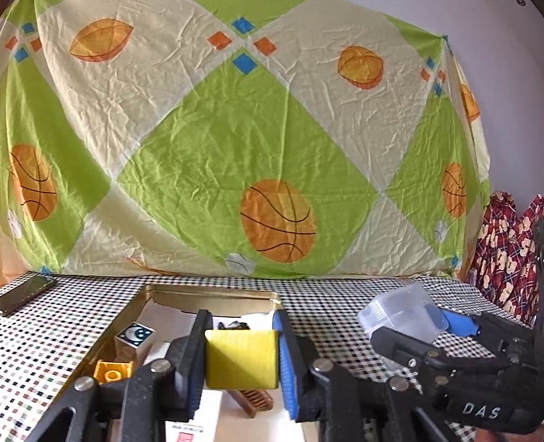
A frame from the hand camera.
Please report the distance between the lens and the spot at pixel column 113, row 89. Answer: 36.1cm.
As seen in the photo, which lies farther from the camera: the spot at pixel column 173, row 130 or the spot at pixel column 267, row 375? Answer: The spot at pixel column 173, row 130.
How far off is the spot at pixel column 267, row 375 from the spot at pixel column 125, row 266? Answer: 46.0cm.
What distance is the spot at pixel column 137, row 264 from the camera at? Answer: 45.2cm.
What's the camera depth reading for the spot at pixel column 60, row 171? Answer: 35.9cm.
